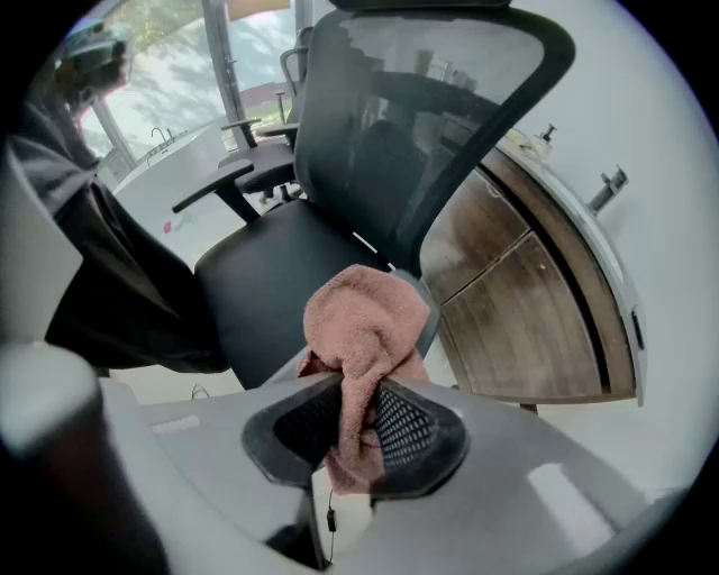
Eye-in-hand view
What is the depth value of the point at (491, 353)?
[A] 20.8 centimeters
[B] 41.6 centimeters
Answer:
B
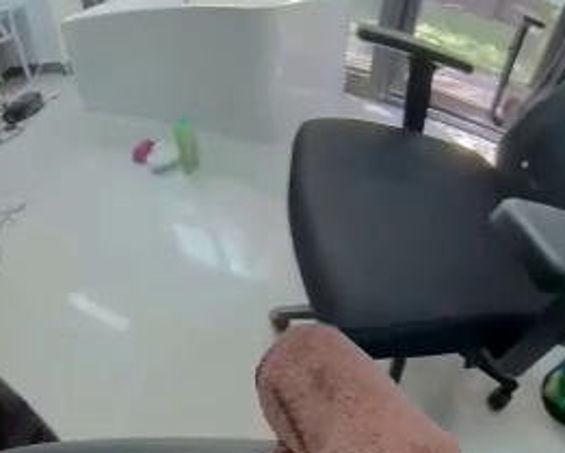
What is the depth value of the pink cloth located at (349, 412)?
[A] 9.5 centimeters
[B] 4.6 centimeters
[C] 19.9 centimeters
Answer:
A
